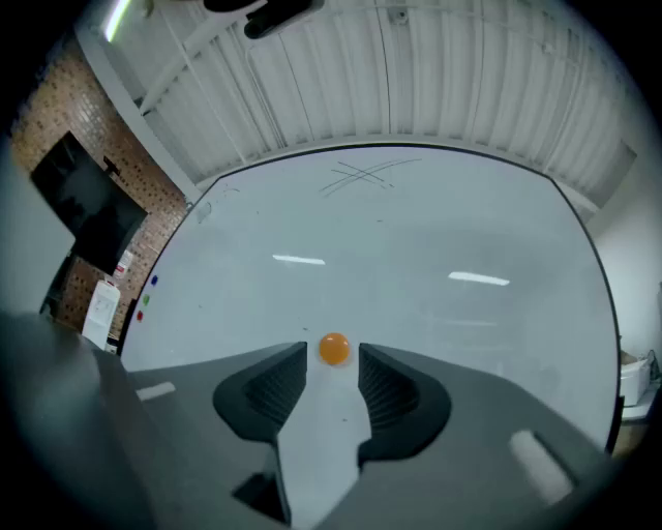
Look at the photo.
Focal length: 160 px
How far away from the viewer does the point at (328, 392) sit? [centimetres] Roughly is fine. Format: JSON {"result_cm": 12}
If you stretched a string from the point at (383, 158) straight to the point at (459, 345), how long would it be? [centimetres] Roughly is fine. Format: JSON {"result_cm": 37}
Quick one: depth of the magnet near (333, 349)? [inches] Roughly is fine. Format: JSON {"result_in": 6}
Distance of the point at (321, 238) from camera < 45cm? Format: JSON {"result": true}
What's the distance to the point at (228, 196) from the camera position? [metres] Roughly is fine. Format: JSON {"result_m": 0.40}
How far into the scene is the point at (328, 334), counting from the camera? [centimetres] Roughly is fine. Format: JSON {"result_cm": 15}
